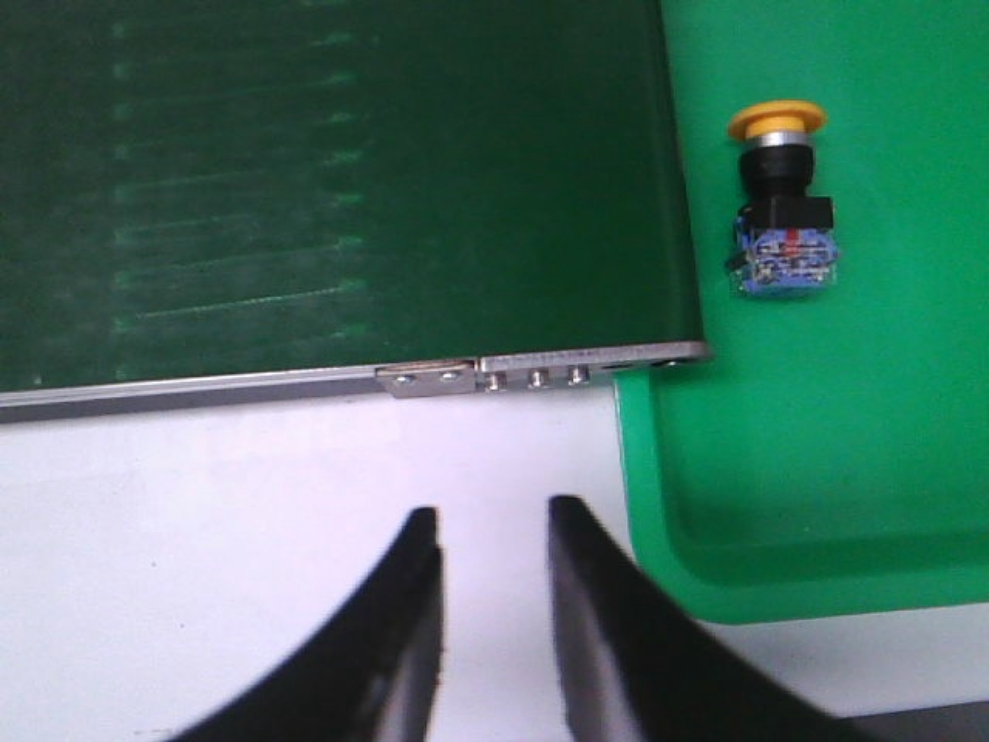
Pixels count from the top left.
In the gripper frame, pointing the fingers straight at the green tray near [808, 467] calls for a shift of 126 mm right and 83 mm down.
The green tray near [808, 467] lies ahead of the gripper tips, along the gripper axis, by 180 mm.
